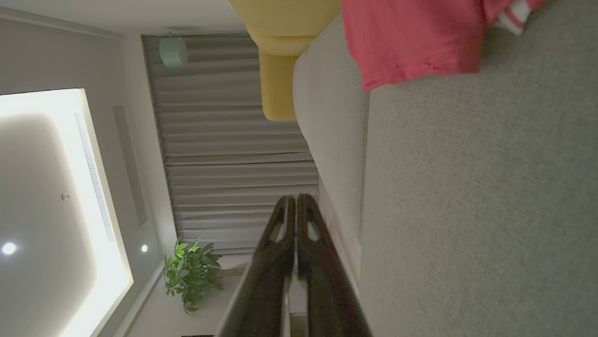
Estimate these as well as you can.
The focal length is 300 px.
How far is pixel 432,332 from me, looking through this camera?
around 22 cm
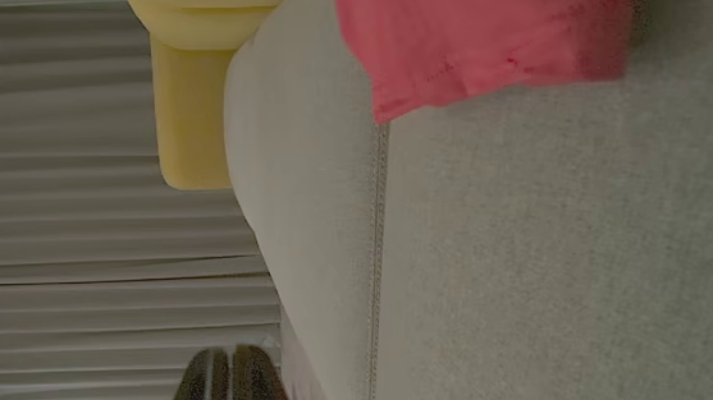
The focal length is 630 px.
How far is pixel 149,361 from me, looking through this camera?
around 378 cm
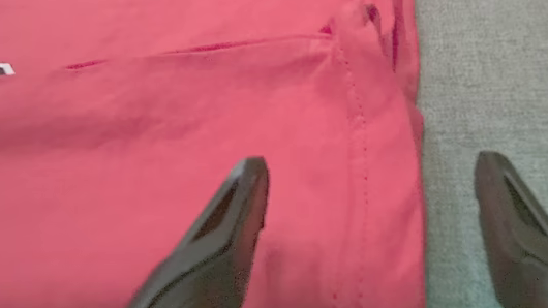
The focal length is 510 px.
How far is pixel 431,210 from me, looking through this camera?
around 12 cm
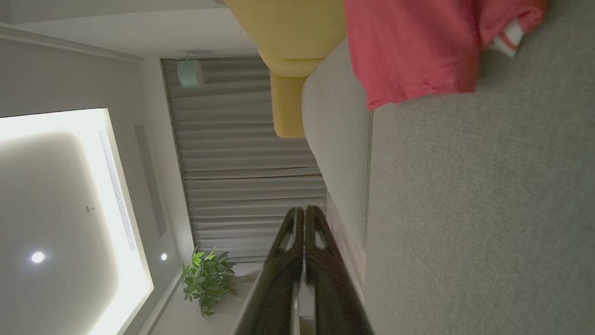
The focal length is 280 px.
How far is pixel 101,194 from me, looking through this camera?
around 268 cm
